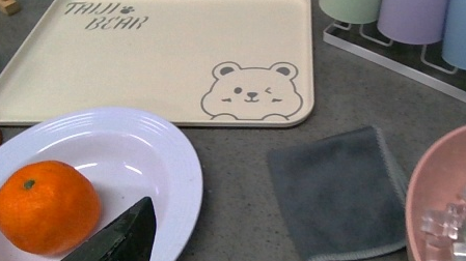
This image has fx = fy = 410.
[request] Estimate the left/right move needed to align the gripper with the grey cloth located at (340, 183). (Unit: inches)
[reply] Right by 1.8 in.
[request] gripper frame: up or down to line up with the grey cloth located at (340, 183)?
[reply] Down.
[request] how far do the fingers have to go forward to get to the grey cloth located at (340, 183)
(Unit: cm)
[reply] Approx. 23.3 cm.
